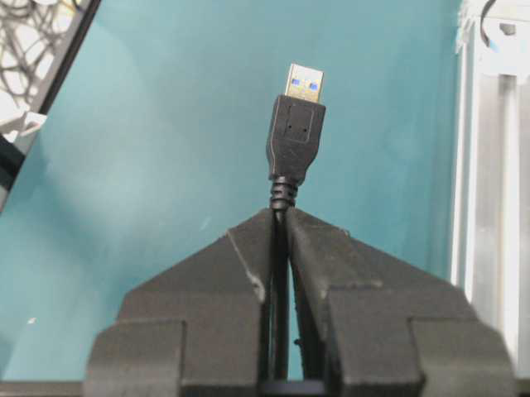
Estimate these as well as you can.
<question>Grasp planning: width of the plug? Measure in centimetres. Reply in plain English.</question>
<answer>The plug has a width of 1.5 centimetres.</answer>
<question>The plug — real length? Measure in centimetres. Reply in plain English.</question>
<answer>Along its longest axis, the plug measures 4.6 centimetres.</answer>
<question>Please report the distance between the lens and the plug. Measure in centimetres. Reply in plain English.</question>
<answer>The camera is separated from the plug by 16.1 centimetres.</answer>
